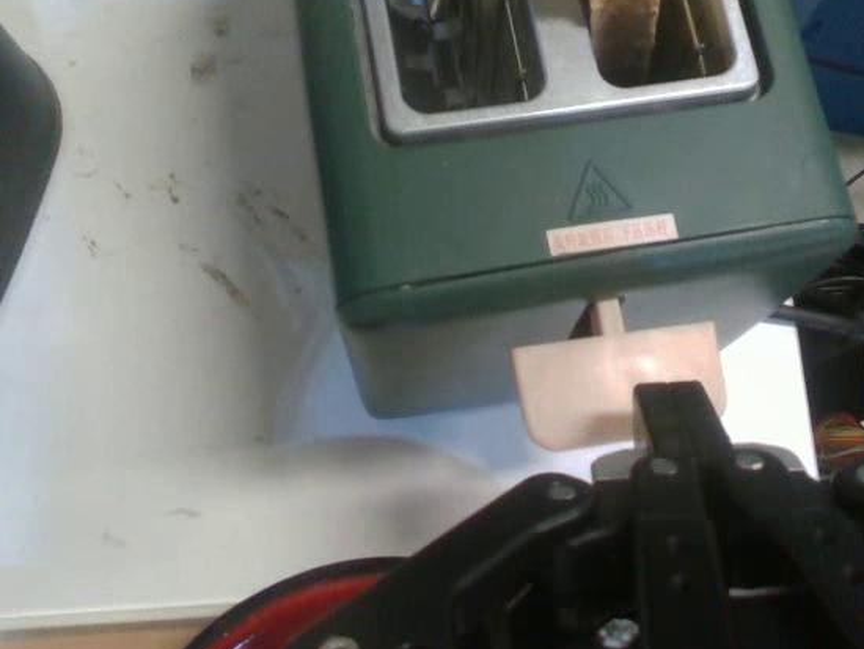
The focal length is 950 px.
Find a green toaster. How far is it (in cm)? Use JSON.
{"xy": [505, 187], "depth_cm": 21.8}
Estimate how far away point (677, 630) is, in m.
0.097
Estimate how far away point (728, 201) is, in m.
0.222
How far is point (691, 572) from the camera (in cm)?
10.7
